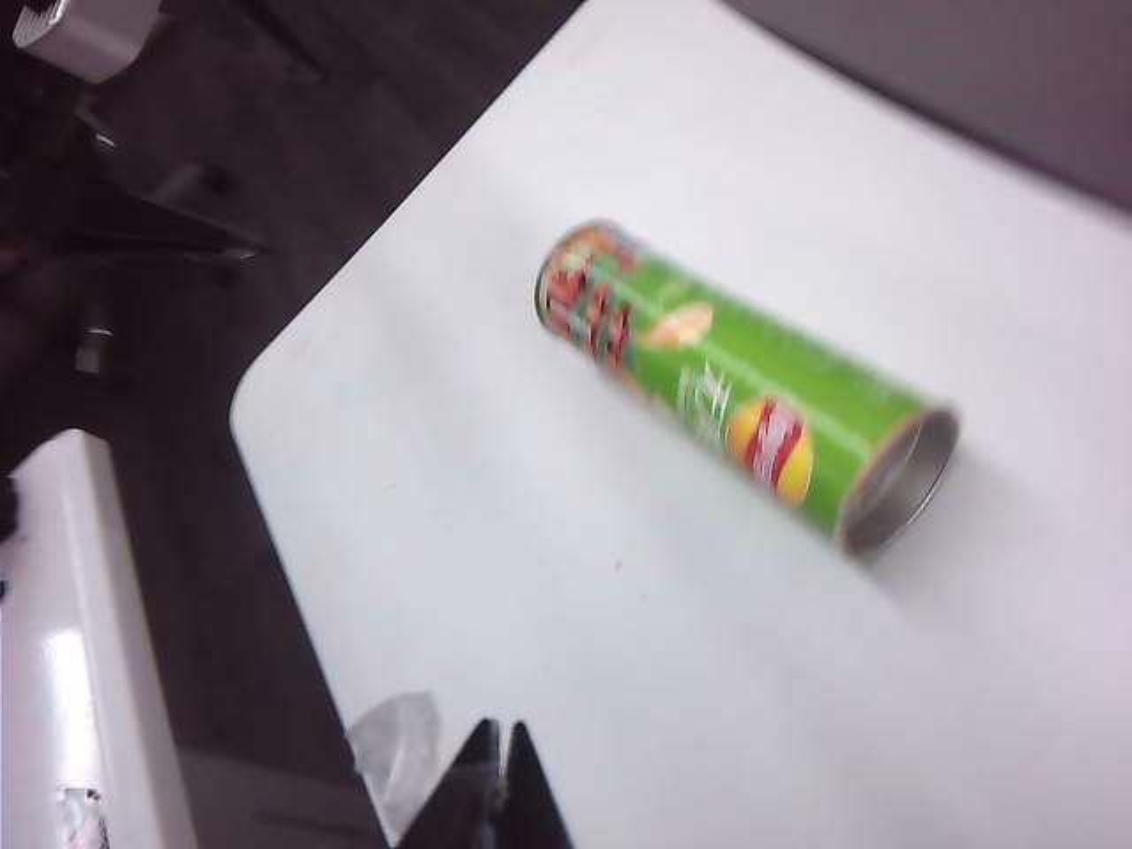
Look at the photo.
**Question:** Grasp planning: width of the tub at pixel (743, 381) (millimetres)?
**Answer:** 62

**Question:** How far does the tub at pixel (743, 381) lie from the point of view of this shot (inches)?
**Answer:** 13.0

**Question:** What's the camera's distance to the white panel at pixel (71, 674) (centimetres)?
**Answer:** 47.4

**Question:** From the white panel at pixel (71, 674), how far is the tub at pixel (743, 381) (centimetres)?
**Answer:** 42.6

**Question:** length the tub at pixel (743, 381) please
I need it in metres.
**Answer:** 0.215

